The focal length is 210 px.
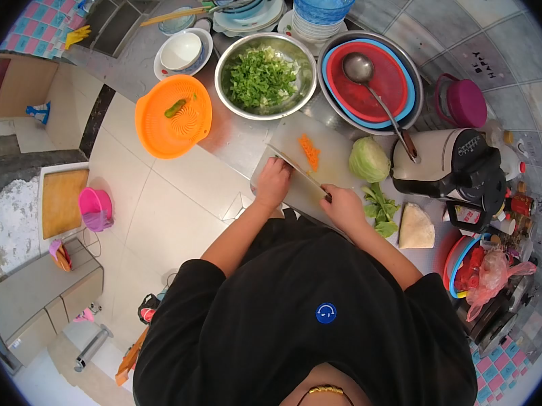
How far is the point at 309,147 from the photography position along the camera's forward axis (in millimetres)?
534

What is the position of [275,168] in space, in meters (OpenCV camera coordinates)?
(0.011, -0.081, 0.485)

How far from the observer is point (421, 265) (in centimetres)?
60.5

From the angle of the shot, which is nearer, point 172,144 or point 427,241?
point 172,144

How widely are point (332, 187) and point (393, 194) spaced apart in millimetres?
280

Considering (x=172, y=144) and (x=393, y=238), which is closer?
(x=172, y=144)

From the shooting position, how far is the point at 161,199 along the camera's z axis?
1486mm

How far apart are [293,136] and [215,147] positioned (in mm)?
228

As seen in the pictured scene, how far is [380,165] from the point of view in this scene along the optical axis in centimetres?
46.0

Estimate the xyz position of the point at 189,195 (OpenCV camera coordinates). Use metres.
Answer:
(-0.607, -0.059, 1.474)

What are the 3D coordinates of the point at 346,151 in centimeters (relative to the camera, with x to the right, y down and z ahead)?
(21.8, -15.0, 56.3)

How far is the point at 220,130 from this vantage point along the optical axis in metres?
0.570

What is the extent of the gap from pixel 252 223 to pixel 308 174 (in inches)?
7.93

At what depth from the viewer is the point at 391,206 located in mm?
549

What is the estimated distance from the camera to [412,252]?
591 mm

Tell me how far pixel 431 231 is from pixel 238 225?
0.643 m

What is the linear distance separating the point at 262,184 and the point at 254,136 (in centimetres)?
16.2

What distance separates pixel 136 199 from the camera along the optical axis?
58.62 inches

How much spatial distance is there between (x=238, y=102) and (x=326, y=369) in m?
0.583

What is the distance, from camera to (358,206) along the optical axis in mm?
408
